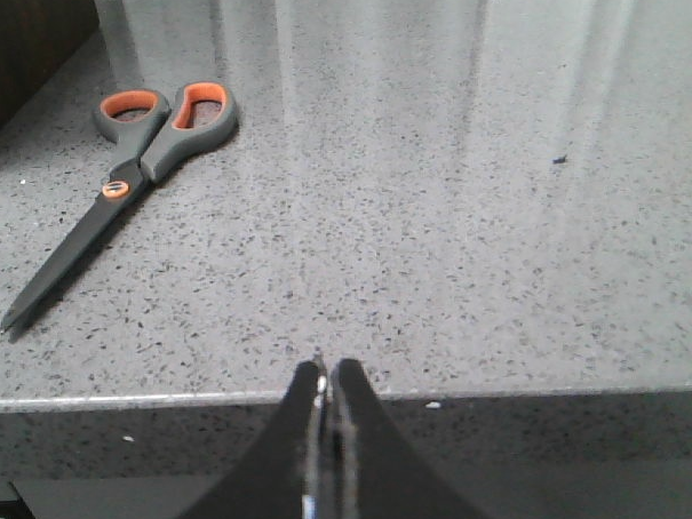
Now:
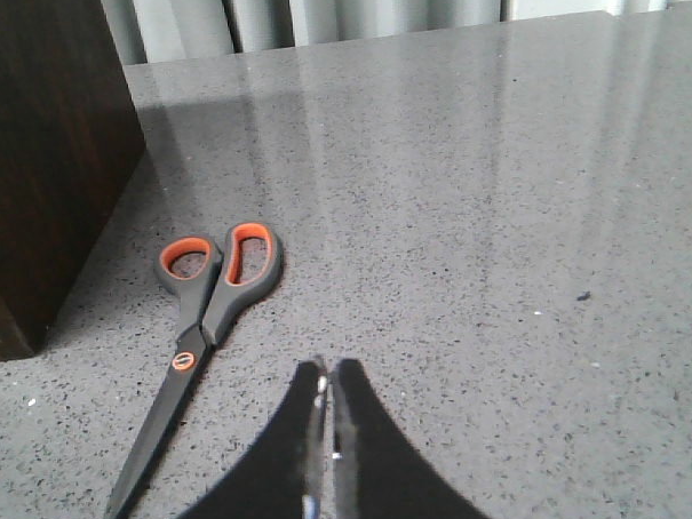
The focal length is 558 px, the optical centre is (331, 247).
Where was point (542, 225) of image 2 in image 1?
[520, 104]
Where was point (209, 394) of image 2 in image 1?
[143, 225]
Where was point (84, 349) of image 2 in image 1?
[3, 182]
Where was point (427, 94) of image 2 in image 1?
[406, 1]
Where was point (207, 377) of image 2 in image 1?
[142, 211]
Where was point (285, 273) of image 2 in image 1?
[240, 131]
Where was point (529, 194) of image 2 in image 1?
[507, 81]
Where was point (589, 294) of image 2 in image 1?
[566, 158]
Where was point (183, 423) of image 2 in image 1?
[109, 247]
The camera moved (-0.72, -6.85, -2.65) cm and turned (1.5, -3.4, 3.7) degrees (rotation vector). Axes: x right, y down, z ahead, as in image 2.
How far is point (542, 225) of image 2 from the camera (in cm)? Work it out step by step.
In image 1: (520, 104)
Lens distortion: small
Without the rotation = (520, 104) rotated by (-1.5, 3.4, -3.7) degrees = (547, 103)
Shift in y = 103 − 225 = -122 px
Pixels from centre = 103 − 247 = -144 px
Depth = (focal length × move down − pixels from centre × move ahead) ÷ shift = (558 × (-6.85) − (-144) × (-2.65)) ÷ (-122) = (-3822.3 − 381.6) ÷ (-122) = -4203.9 ÷ (-122) = 34.5 cm
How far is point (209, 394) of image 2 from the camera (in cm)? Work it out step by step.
In image 1: (143, 225)
Lens distortion: small
Without the rotation = (143, 225) rotated by (-1.5, 3.4, -3.7) degrees = (179, 251)
Shift in y = 251 − 394 = -143 px
Pixels from centre = 251 − 247 = 4 px
Depth = (focal length × move down − pixels from centre × move ahead) ÷ shift = (558 × (-6.85) − 4 × (-2.65)) ÷ (-143) = (-3822.3 − (-10.6)) ÷ (-143) = -3811.7 ÷ (-143) = 26.7 cm
